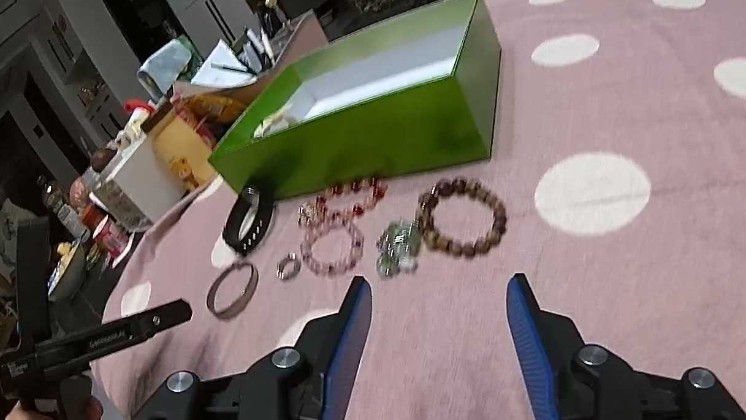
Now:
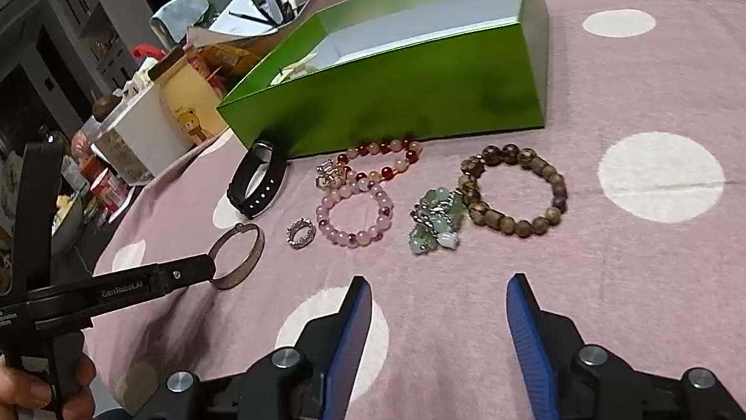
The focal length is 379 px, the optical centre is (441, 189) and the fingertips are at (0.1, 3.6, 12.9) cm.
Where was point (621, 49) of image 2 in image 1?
[564, 76]
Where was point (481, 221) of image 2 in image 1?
[434, 246]
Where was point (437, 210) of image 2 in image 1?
[398, 239]
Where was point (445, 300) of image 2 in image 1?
[408, 314]
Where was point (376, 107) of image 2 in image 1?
[347, 151]
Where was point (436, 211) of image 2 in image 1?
[397, 240]
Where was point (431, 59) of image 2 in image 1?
[391, 108]
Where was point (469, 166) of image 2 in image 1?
[424, 199]
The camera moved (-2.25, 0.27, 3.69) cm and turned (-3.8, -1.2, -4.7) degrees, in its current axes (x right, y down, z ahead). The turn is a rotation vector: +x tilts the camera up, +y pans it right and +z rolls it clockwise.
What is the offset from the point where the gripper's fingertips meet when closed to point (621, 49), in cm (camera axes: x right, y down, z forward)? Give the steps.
In image 1: (564, 76)
Lens distortion: too large to triangulate
Depth by eye ≈ 27.1 cm
Right of the camera ≈ 14.9 cm
Down from the camera ≈ -11.5 cm
From the fingertips = (right, down, depth) − fingertips = (14.9, -11.5, 27.1) − (0.1, 3.6, 12.9) = (14.8, -15.1, 14.2) cm
Between the fingers? no
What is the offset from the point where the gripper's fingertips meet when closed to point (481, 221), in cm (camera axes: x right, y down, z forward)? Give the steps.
In image 1: (434, 246)
Lens distortion: small
Corrected for the turn = (434, 246) rotated by (3.8, 1.2, 4.7) degrees = (438, 220)
Shift in x = 438 − 481 = -43 px
Pixels from centre = 438 − 441 = -3 px
Depth = (focal length × move right − pixels from centre × move ahead) ÷ shift = (379 × (-2.25) − (-3) × 3.69) ÷ (-43) = (-852.75 − (-11.07)) ÷ (-43) = -841.68 ÷ (-43) = 19.6 cm
Right of the camera = (x − centre x) × depth ÷ focal length = (481 − 441) × 19.6 ÷ 379 = 2.1 cm
Down from the camera = (y − centre y) × depth ÷ focal length = (221 − 189) × 19.6 ÷ 379 = 1.7 cm
From the fingertips = (right, down, depth) − fingertips = (2.1, 1.7, 19.6) − (0.1, 3.6, 12.9) = (2.0, -1.9, 6.7) cm
Between the fingers? no
